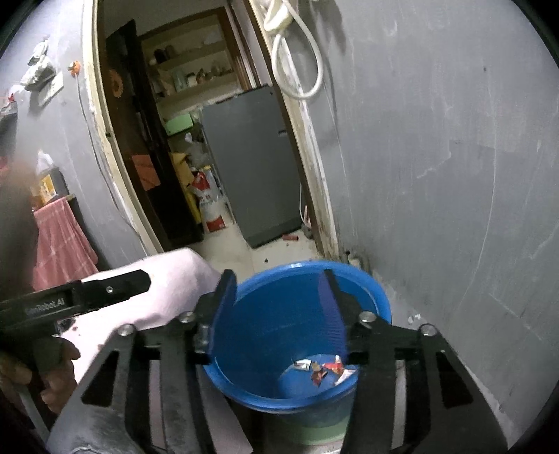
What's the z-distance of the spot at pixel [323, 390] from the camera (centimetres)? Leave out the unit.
35.5
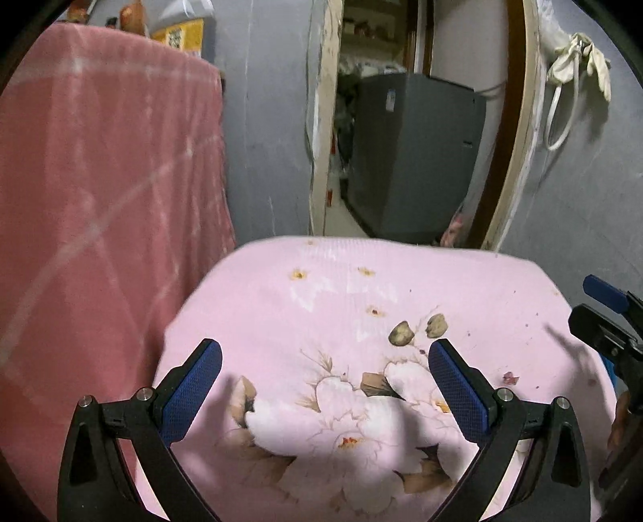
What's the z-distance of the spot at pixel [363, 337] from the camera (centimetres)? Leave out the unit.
17.9
